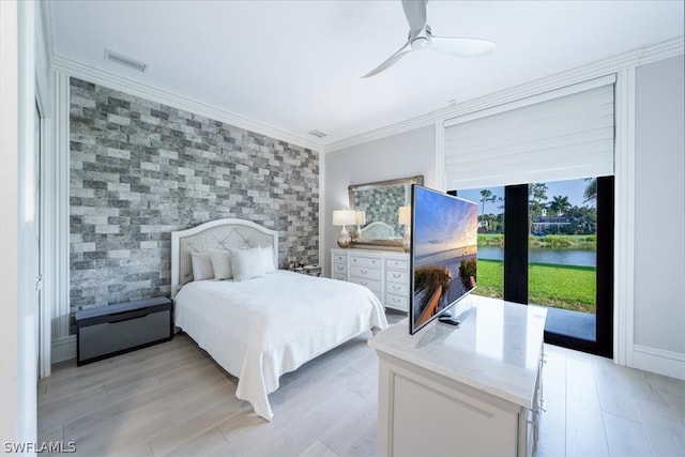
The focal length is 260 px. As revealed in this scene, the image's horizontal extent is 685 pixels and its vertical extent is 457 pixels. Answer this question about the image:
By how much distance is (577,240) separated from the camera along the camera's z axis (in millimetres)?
2730

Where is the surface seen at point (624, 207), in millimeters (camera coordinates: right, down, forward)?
(2535, -192, 2352)

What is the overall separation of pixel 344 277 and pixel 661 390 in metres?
3.30

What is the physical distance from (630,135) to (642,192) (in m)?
0.51

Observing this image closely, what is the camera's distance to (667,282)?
7.14ft

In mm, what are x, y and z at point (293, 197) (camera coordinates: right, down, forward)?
(-823, -525, 4422)

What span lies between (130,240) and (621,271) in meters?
4.81

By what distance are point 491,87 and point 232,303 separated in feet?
11.2

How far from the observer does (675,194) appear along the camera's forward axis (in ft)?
7.03

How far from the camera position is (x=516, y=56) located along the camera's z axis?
2.36 metres

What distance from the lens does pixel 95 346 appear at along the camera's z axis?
7.66 feet

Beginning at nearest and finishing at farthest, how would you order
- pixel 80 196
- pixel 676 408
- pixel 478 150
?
pixel 676 408 < pixel 80 196 < pixel 478 150

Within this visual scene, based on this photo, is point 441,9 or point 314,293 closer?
point 441,9

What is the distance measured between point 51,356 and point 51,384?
46 centimetres

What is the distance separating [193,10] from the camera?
1883 millimetres

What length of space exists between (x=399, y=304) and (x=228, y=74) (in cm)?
335

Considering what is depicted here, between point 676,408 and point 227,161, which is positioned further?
point 227,161

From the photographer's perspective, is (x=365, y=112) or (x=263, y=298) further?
(x=365, y=112)

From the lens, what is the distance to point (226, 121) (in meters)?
3.54

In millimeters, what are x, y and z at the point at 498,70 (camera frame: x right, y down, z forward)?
(1522, -1548, 2557)

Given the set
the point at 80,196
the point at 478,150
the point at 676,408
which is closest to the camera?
the point at 676,408

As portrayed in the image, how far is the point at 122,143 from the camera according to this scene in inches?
108

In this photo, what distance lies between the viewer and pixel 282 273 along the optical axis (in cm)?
342
